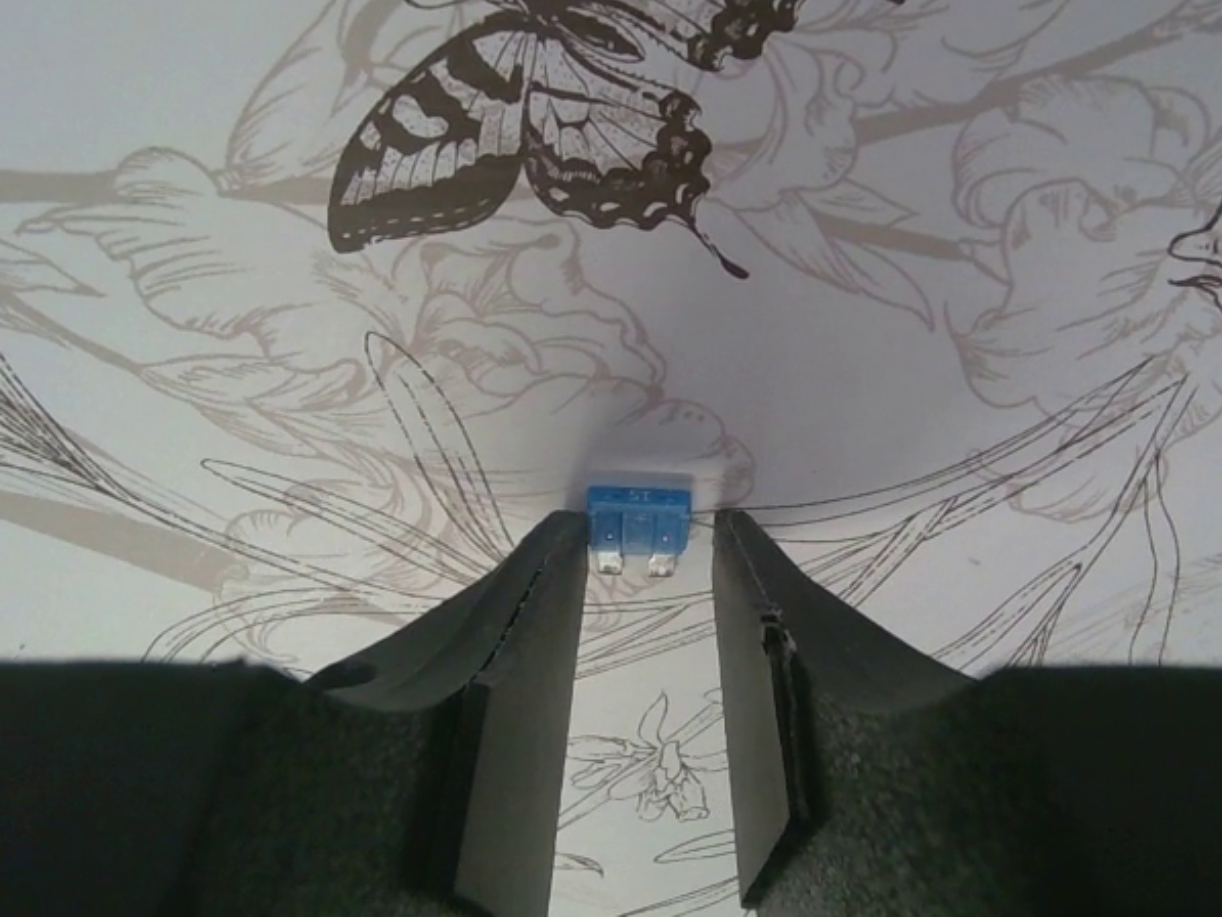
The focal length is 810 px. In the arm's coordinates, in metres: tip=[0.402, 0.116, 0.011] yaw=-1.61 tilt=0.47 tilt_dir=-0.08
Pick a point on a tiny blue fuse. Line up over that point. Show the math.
Tiny blue fuse: at (635, 518)
Spot straight below the gripper: (630, 528)
Error right in the picture ≈ 0.001 m
Error up in the picture ≈ 0.003 m
Picture right, in the arm's axes = (cos(yaw), sin(yaw)) = (cos(-1.61), sin(-1.61)) = (-0.039, -0.999)
Picture up, in the arm's axes = (-sin(yaw), cos(yaw)) = (0.999, -0.039)
Move = error right × picture right + error up × picture up = 0.001 × (-0.039, -0.999) + 0.003 × (0.999, -0.039) = (0.003, -0.001) m
Goal = tip + move = (0.402, 0.116) + (0.003, -0.001) = (0.405, 0.115) m
Length of the move = √(0.003² + (-0.001)²) = 0.003 m
Lined up to begin with (within 0.02 m)? 0.003 < 0.02, so yes
